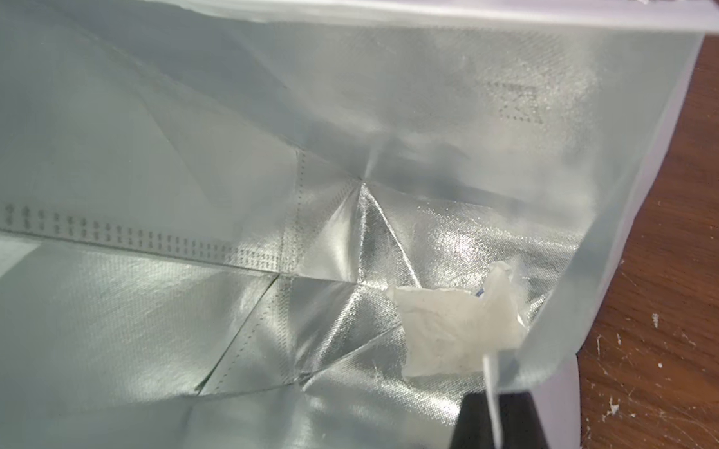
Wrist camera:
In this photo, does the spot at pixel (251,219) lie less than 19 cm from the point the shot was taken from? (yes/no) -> No
